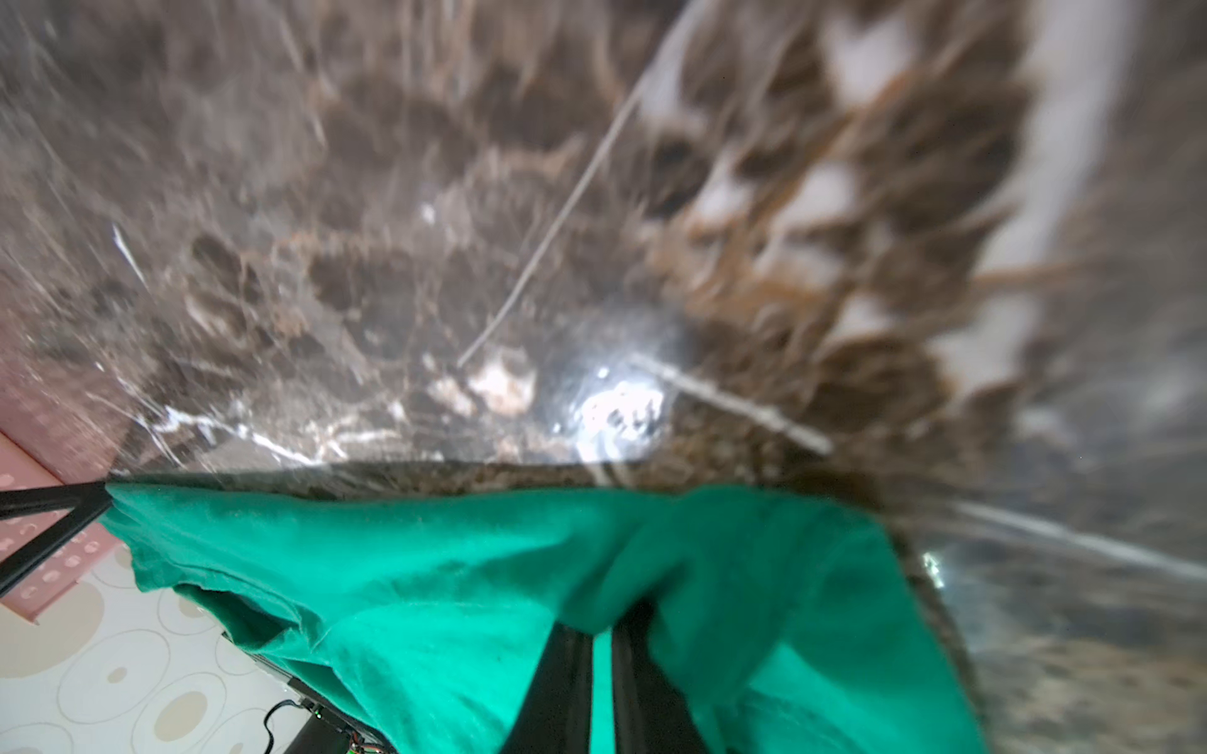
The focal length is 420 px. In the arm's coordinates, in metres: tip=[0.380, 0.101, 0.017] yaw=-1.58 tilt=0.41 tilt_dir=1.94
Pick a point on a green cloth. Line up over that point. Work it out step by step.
Green cloth: at (404, 601)
Where the gripper would land: (615, 585)
Gap right in the image ≈ -0.075 m
Gap up in the image ≈ -0.047 m
Image right, in the arm's axes = (cos(yaw), sin(yaw)) = (cos(-1.58), sin(-1.58)) = (-0.009, -1.000)
Image up, in the arm's axes = (-sin(yaw), cos(yaw)) = (1.000, -0.009)
Move = gap right × image right + gap up × image up = -0.075 × (-0.009, -1.000) + (-0.047) × (1.000, -0.009) = (-0.046, 0.075) m
New position = tip + move = (0.380, 0.101) + (-0.046, 0.075) = (0.334, 0.176) m
Distance to move = √((-0.046)² + 0.075²) = 0.088 m
Lined up before the move (within 0.02 m)? 0.088 ≥ 0.02, so no
